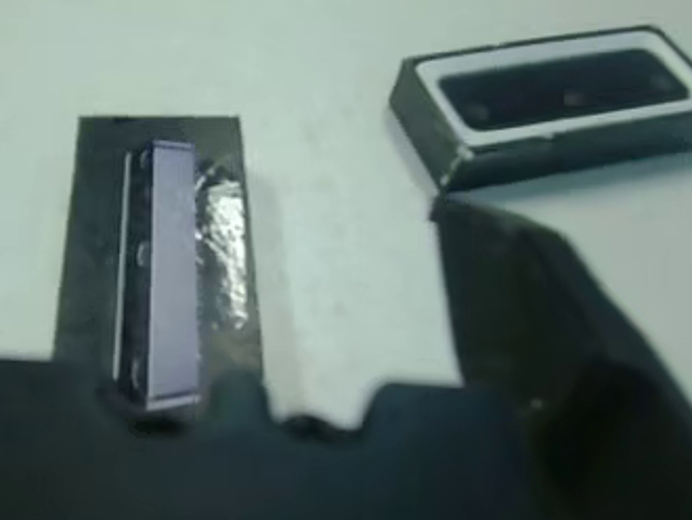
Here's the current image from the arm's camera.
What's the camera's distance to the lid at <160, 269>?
approx. 15.8 centimetres
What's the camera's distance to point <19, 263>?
approx. 19.4 centimetres
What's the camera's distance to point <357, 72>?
approx. 26.9 centimetres
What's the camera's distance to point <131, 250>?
approx. 16.0 centimetres
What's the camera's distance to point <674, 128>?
approx. 25.1 centimetres
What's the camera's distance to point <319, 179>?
approx. 23.6 centimetres
